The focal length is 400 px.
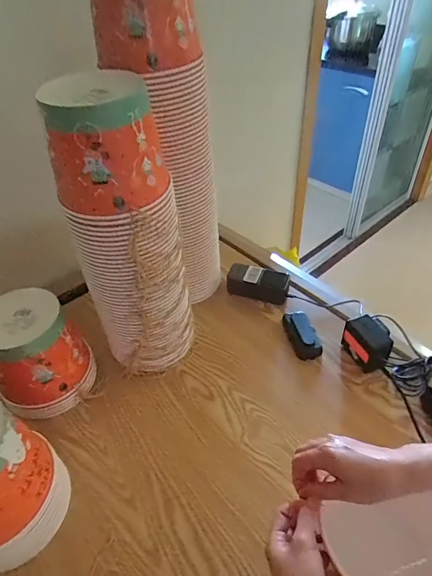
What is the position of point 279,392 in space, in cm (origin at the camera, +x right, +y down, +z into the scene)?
(11.2, 18.3, 69.3)

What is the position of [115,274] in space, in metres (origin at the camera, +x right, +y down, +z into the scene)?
(-0.149, -0.020, 0.588)

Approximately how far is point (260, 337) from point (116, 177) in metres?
0.43

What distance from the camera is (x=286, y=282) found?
0.82 metres

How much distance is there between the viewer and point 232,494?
22.67 inches

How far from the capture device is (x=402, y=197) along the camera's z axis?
2371 mm

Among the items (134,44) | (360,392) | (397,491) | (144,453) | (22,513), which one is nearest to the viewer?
(397,491)

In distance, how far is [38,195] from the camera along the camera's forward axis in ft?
2.63

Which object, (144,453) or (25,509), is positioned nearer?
(25,509)

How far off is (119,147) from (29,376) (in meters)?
0.39

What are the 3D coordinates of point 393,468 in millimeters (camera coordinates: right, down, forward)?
(178, 182, 400)

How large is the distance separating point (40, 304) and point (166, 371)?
25.0 cm

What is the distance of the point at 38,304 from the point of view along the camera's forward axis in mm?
637

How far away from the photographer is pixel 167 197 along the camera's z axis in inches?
22.03

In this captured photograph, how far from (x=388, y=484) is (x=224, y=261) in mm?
616

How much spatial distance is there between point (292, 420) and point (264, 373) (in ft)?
0.33

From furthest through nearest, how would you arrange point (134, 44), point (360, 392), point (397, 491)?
1. point (360, 392)
2. point (134, 44)
3. point (397, 491)

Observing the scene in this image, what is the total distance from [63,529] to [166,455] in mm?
167

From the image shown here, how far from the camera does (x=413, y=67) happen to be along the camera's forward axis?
1.76 metres

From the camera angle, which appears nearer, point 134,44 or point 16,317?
point 134,44

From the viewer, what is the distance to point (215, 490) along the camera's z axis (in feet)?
1.91

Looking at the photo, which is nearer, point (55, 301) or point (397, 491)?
point (397, 491)

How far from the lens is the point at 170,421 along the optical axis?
66.1 centimetres
